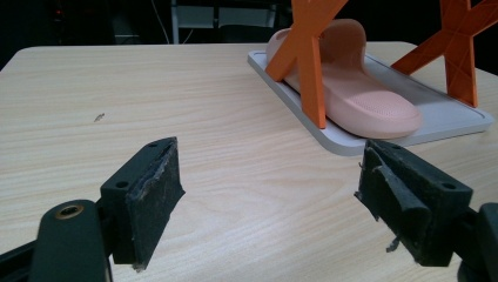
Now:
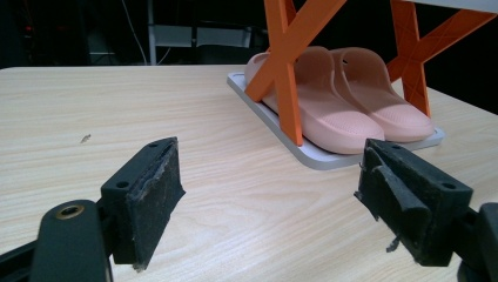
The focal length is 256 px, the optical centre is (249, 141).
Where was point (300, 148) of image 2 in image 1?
[322, 131]
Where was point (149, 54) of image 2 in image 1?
[172, 36]
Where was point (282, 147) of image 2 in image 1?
[303, 130]
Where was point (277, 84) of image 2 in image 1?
[300, 60]
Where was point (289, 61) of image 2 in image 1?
[314, 35]
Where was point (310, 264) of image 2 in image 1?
[329, 259]
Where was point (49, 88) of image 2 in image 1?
[68, 67]
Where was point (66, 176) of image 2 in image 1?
[78, 155]
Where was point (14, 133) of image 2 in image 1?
[32, 111]
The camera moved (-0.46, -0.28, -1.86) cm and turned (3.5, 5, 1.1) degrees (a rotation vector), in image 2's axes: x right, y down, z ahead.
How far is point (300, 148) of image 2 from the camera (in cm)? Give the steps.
Same point in image 1: (322, 131)
Lens distortion: small
Corrected for the turn = (322, 131) rotated by (-3.5, -5, -1.1) degrees = (298, 146)
Disparity in x = 298 - 300 = -2 px, too small to triangulate
Depth by eye ≈ 27.7 cm
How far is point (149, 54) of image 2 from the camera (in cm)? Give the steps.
Same point in image 1: (172, 36)
Lens distortion: small
Corrected for the turn = (172, 36) rotated by (-3.5, -5, -1.1) degrees = (147, 53)
Disparity in x = 147 - 149 = -2 px, too small to triangulate
Depth by eye ≈ 196.4 cm
